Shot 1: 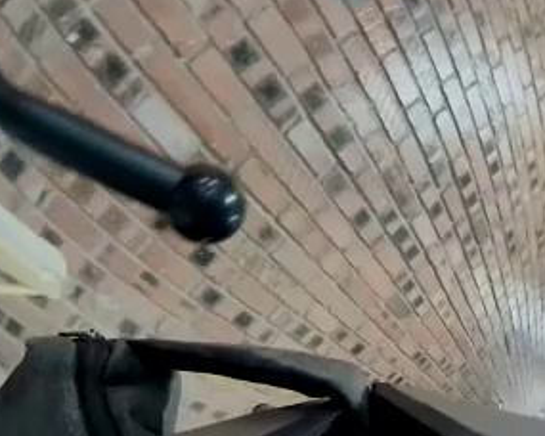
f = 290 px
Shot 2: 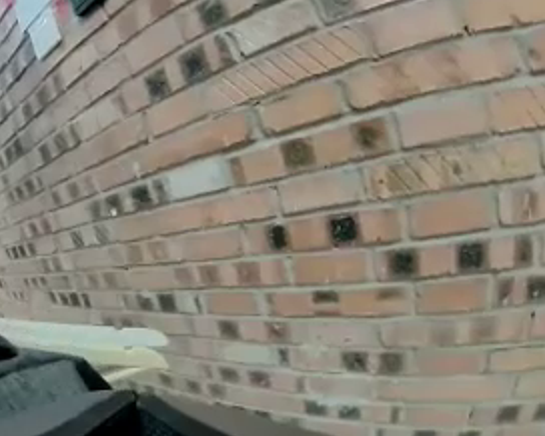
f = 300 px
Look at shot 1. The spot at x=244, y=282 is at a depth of 0.619m.
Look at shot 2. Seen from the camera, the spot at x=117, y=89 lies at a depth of 0.488m.
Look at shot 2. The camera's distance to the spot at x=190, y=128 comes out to 0.479m.
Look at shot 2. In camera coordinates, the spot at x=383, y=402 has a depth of 0.523m.
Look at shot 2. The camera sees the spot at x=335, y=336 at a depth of 0.515m.
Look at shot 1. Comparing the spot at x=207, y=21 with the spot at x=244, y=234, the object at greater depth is the spot at x=244, y=234.
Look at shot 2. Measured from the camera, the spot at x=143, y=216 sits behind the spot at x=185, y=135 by 0.074m.
